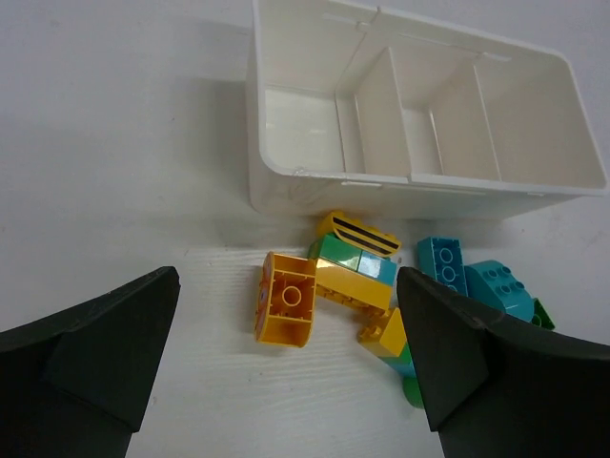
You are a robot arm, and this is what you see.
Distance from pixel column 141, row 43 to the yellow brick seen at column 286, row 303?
24.8 cm
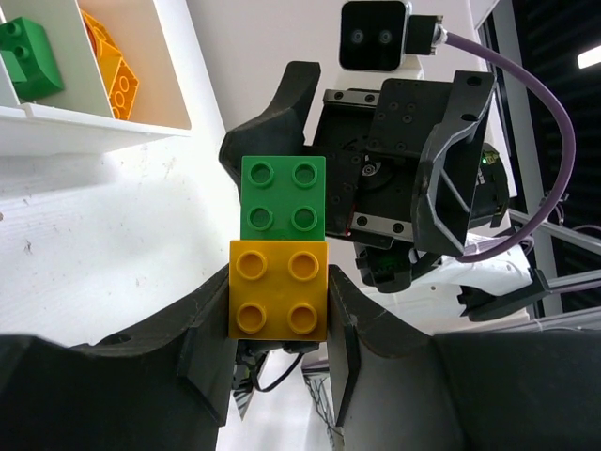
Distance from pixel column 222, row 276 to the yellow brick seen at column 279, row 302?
2.3 cm
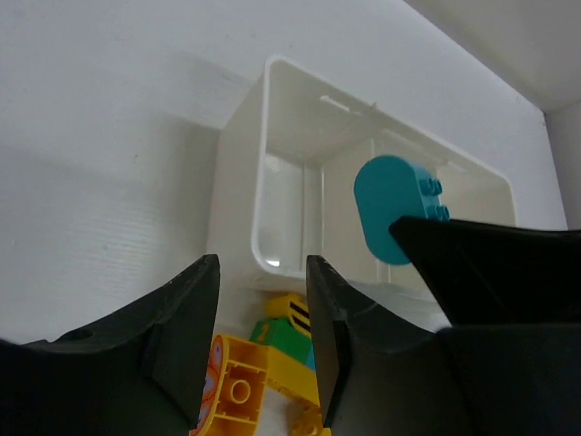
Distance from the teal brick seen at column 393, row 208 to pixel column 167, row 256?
15.3 cm
